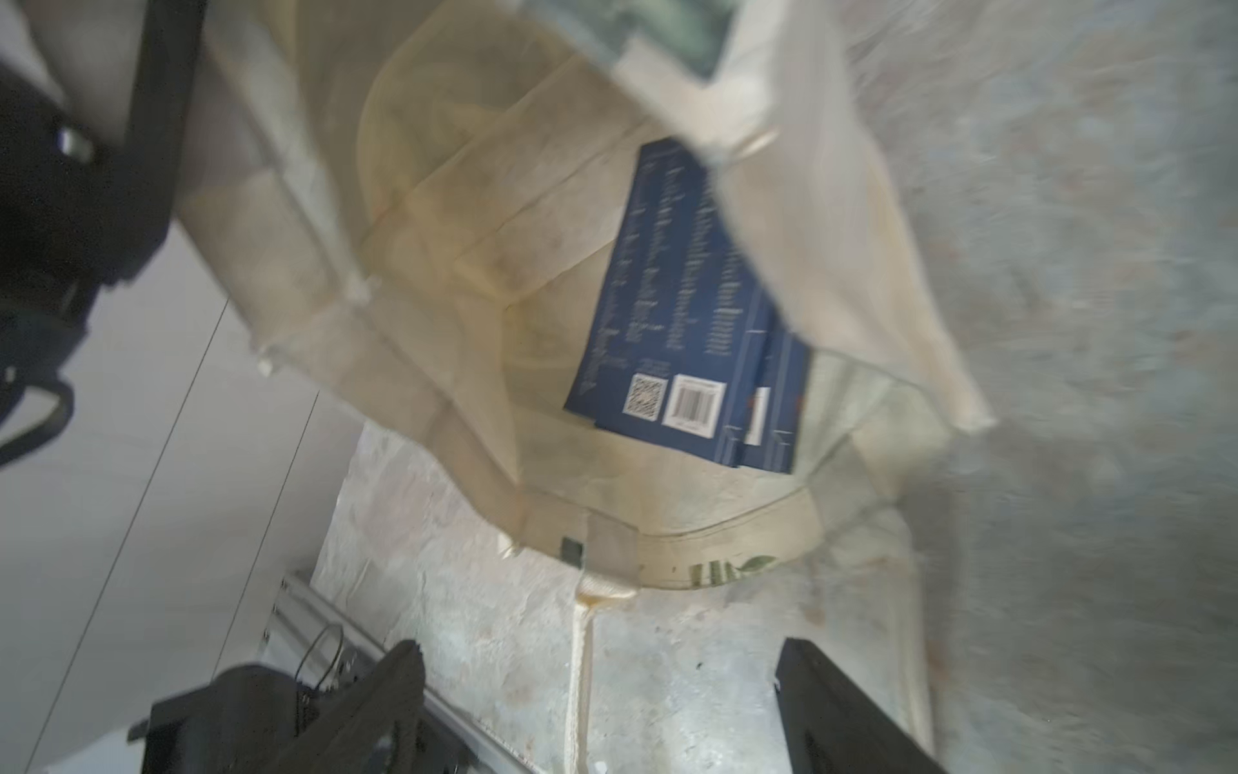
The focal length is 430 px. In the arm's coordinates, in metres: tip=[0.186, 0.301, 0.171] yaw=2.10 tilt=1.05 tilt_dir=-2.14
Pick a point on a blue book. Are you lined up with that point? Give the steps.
Blue book: at (767, 453)
Spot straight below the gripper: (809, 629)
Gap right in the image ≈ 0.000 m
Gap up in the image ≈ 0.077 m
Image right, in the arm's axes = (cos(yaw), sin(yaw)) = (cos(2.10), sin(2.10)) = (-0.505, 0.863)
Image up, in the arm's axes = (-sin(yaw), cos(yaw)) = (-0.863, -0.505)
Move = gap right · image right + gap up · image up = 0.000 · (-0.505, 0.863) + 0.077 · (-0.863, -0.505) = (-0.066, -0.039) m
Goal = tip + move = (0.186, 0.301) + (-0.066, -0.039) = (0.120, 0.262) m
Distance to move = √((-0.066)² + (-0.039)²) = 0.077 m
Lined up (within 0.02 m)? 0.077 ≥ 0.02, so no
